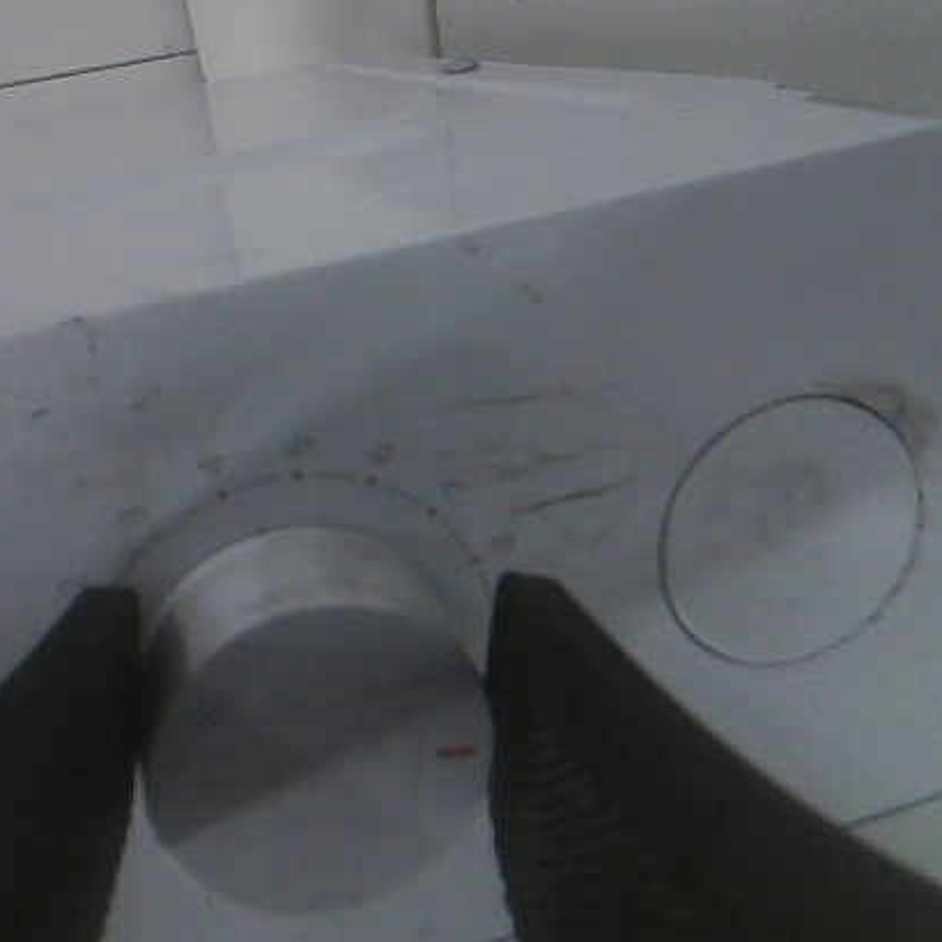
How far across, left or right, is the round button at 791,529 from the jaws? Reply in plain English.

To be in line with the round button at 791,529, the fingertips should slide 59 mm right.

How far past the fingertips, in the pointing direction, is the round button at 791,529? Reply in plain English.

Along the tool axis, the round button at 791,529 sits beyond the tool tip by 23 mm.

